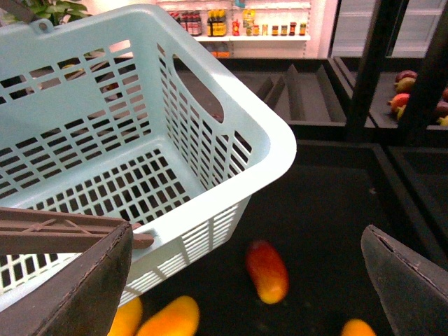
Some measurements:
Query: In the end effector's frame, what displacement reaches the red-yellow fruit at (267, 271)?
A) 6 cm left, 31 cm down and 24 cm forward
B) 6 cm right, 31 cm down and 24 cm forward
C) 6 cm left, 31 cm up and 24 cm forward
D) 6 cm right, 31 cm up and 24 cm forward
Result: B
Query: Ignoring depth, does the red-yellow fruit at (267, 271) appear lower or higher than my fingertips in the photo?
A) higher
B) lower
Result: B
